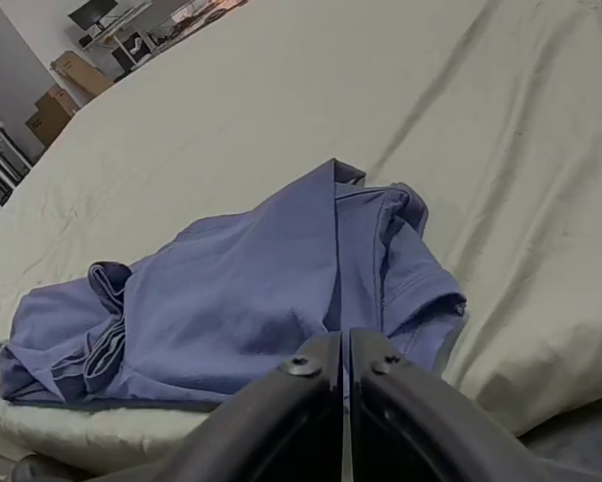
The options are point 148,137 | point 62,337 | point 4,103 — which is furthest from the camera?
point 4,103

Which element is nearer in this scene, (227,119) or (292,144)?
(292,144)

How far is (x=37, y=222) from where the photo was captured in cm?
73.7

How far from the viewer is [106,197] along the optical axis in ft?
1.966

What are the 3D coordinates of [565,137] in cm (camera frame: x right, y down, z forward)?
(16.0, -5.7, 22.2)

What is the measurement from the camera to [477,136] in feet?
0.885

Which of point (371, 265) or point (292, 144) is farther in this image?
point (292, 144)

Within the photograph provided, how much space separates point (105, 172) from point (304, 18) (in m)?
0.431

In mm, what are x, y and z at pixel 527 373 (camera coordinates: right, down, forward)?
(97, 63, 171)

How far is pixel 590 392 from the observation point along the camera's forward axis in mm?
168

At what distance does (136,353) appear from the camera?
0.308 metres

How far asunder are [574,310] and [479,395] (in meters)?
0.057

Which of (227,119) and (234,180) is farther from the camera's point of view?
(227,119)

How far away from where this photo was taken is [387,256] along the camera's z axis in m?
0.234

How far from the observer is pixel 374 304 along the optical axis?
212 mm

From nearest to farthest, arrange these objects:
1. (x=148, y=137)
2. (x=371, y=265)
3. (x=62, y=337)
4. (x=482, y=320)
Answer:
(x=482, y=320) → (x=371, y=265) → (x=62, y=337) → (x=148, y=137)

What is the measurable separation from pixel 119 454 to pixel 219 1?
6.882 meters

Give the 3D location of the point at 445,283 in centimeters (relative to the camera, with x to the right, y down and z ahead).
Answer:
(7.1, 2.3, 20.8)

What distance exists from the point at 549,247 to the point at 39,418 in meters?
0.445

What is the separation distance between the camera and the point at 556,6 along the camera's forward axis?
296mm

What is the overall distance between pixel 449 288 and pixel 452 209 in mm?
62

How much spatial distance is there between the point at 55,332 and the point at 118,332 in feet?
0.362

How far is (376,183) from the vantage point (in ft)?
0.995
